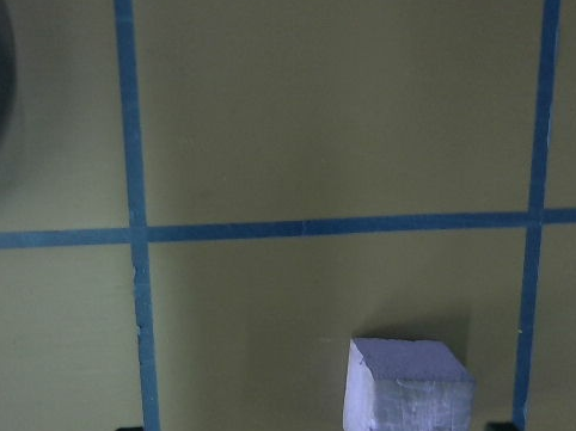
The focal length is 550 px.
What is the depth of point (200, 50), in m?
0.30
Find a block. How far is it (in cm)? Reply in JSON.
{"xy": [409, 398], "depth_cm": 29.6}
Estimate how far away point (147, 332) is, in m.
0.34
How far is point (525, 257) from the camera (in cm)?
34.0
